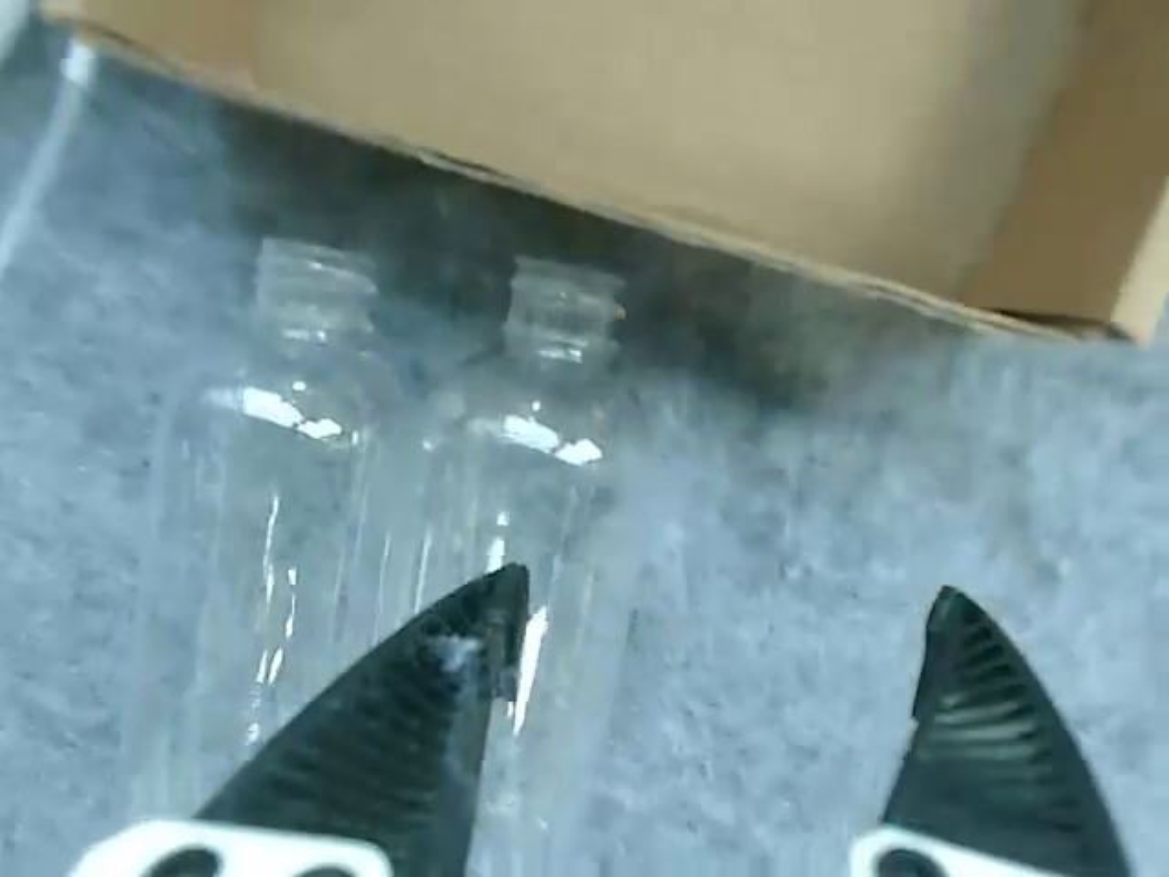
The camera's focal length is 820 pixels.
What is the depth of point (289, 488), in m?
0.164
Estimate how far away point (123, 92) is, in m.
0.156
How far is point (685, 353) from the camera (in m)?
0.152
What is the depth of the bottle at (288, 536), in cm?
16.9
